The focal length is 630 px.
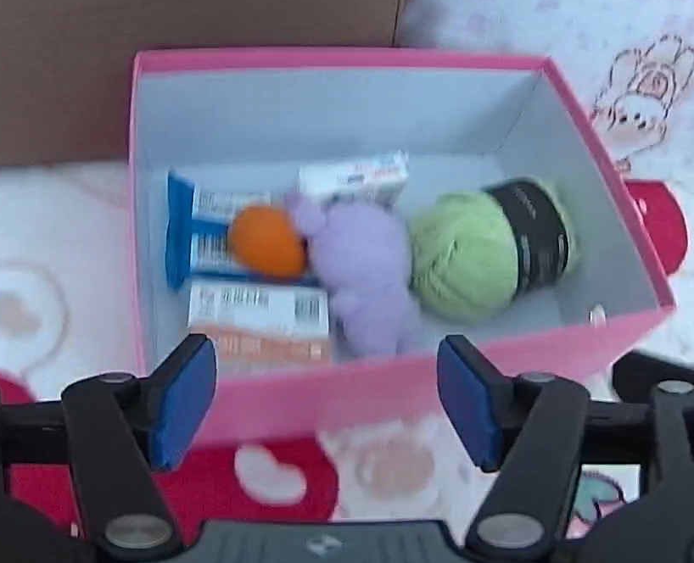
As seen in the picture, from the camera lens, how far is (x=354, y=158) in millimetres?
475

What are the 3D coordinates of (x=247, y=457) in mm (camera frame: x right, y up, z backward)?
(-56, -102, -353)

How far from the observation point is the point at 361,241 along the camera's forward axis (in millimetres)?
374

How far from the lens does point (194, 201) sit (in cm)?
39.8

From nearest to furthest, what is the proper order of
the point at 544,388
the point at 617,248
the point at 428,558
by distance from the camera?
1. the point at 428,558
2. the point at 544,388
3. the point at 617,248

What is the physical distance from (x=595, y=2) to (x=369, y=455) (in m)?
0.342

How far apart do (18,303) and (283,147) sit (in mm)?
214

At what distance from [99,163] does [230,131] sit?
0.100 metres

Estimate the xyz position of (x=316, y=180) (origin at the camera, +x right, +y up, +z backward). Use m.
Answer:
(-0.019, 0.062, -0.385)

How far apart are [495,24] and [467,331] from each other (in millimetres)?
215

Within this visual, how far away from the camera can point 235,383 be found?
10.26 inches

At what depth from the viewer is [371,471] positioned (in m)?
0.365

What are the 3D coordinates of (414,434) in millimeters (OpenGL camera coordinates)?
(42, -95, -383)

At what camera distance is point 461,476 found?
37.4 centimetres

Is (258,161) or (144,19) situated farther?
(258,161)

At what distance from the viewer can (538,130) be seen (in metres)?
0.446

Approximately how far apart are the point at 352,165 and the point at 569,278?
0.170 meters

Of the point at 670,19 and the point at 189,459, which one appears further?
the point at 670,19

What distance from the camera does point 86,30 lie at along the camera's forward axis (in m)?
0.329

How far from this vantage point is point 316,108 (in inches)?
16.35

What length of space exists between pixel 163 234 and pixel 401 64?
0.192 metres

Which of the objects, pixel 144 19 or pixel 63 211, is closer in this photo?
pixel 144 19

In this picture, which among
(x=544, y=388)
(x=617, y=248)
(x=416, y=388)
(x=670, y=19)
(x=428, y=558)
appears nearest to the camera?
(x=428, y=558)
